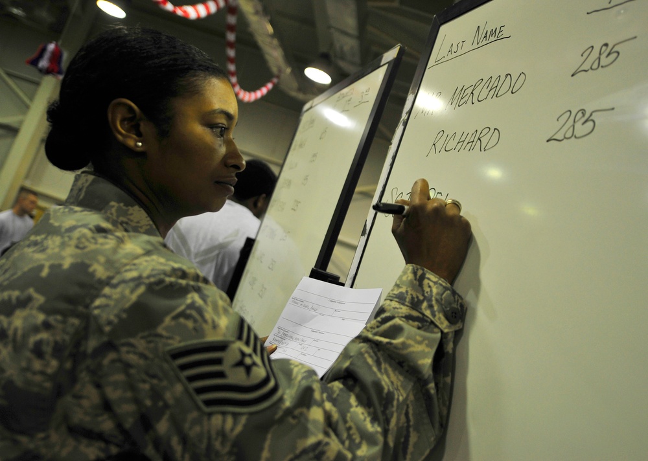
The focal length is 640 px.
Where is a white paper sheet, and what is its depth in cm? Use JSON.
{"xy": [321, 322], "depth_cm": 90.5}
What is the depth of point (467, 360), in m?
0.768
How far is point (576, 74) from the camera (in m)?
0.738
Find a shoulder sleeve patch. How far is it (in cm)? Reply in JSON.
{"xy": [227, 373], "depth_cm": 67.2}
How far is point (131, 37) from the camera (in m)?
0.839
